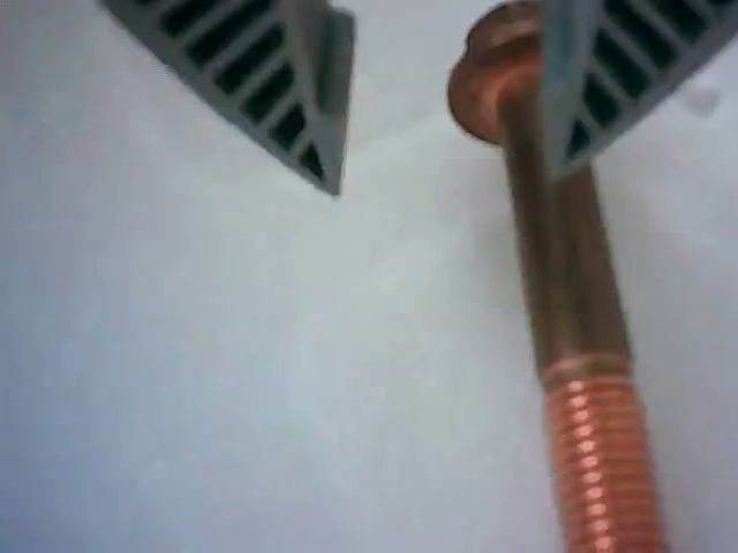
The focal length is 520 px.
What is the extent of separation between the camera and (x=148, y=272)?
0.438 feet

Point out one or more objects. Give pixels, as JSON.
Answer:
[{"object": "copper bolt", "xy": [565, 347]}]
